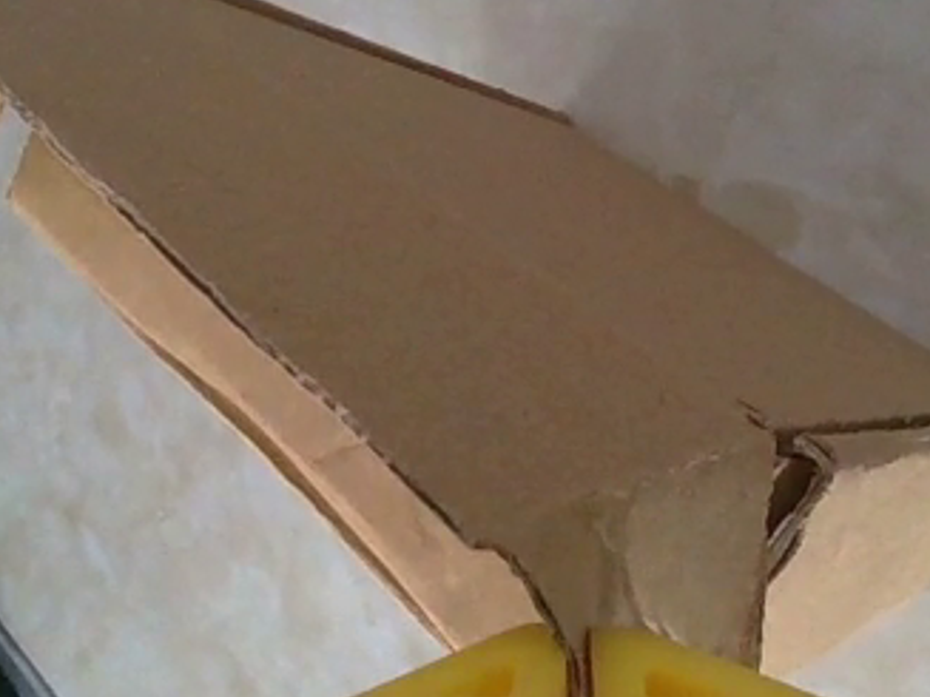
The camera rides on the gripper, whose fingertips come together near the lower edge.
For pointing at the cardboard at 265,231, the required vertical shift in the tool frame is up.
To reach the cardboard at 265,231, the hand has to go left.
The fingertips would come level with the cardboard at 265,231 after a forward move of 33 mm.
